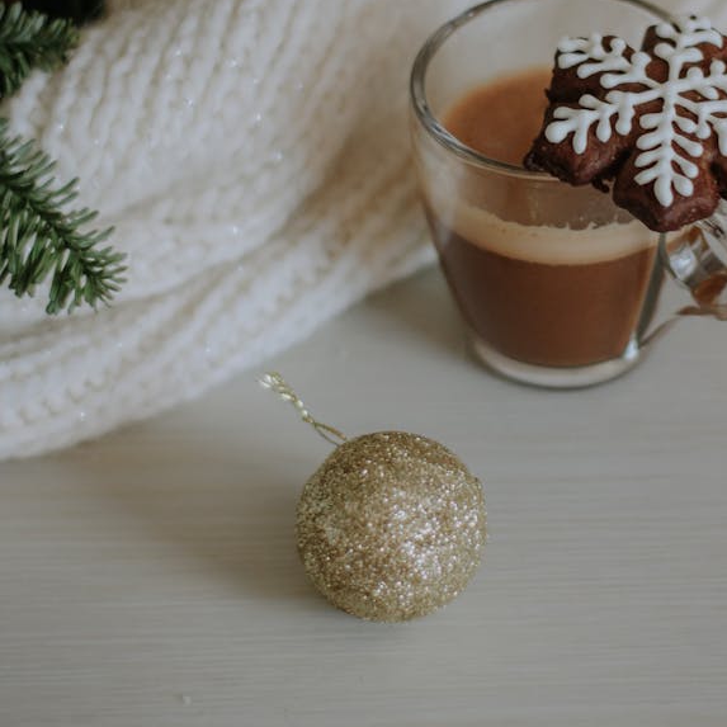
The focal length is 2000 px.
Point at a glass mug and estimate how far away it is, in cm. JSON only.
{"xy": [547, 227], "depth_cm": 57.7}
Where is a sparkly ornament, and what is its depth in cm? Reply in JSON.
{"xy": [387, 523], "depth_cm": 54.6}
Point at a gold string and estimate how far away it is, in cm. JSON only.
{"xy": [301, 407], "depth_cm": 60.6}
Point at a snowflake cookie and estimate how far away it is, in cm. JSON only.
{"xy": [674, 123], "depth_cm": 54.9}
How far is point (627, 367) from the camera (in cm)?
62.6
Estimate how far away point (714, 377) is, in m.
0.62
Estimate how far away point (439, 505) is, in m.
0.55
